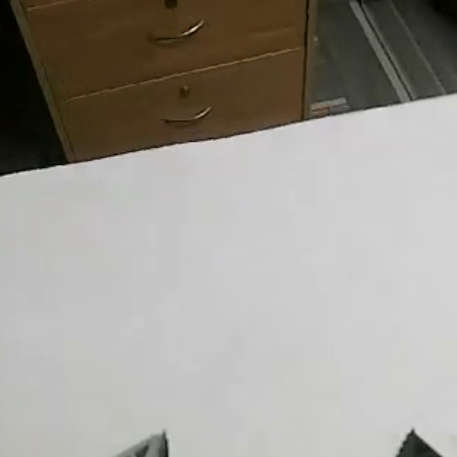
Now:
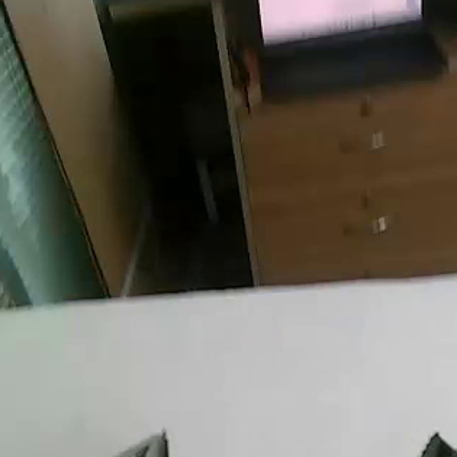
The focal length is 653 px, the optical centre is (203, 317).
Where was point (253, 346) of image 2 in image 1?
[29, 267]
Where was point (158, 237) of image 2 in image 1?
out of view
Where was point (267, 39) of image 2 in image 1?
out of view
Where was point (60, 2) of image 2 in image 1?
out of view
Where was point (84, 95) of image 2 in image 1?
out of view
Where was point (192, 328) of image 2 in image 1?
out of view
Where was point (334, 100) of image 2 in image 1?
out of view
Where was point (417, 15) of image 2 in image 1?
out of view
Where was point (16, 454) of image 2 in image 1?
out of view
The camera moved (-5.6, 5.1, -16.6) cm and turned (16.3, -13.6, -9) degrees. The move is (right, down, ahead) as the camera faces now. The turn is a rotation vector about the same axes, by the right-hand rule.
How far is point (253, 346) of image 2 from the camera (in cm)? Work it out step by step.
In image 1: (29, 267)
Lens distortion: small
Corrected for the turn = (29, 267) rotated by (-16.3, 13.6, 9) degrees = (182, 439)
Disparity in y = 439 - 346 = 93 px
Pixels from centre = 439 - 317 = 122 px
Depth = (focal length × move down - pixels from centre × move ahead) / disparity = (653 × 5.1 - 122 × (-16.6)) / 93 = (3330.3 - (-2025.2)) / 93 = 5355.5 / 93 = 57.6 cm
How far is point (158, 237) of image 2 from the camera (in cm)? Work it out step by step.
In image 1: out of view, so can't triangulate
Estimated depth ≈ 172.9 cm
